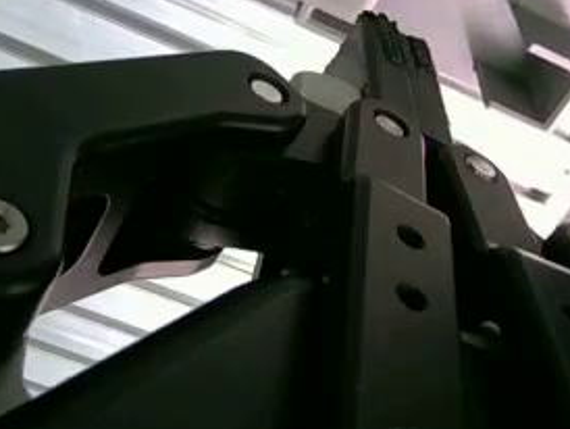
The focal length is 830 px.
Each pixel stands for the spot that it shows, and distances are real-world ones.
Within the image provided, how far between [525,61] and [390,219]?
1.034 ft

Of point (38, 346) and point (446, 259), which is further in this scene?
point (38, 346)

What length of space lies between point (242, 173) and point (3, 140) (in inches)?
1.47

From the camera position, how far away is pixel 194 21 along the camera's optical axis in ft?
1.287

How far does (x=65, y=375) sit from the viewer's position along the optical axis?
555 mm

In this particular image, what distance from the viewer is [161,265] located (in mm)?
116

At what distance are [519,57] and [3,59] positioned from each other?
0.838 feet

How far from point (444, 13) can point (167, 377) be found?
0.328m

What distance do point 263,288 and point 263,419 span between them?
0.019m

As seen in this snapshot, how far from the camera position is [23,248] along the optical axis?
0.076 metres

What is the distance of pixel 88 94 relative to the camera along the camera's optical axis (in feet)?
0.323

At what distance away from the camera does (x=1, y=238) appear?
0.076m

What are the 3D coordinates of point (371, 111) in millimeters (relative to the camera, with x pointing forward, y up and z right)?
(127, 16, 13)

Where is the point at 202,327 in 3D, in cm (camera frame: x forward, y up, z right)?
(8.1, -1.1, -0.8)

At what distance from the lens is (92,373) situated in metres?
0.073

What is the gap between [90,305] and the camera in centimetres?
51.6

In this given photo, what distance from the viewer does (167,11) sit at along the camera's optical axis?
0.389 metres

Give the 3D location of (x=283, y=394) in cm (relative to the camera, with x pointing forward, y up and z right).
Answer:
(7.8, -1.6, 0.0)

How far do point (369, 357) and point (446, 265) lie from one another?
0.023 m
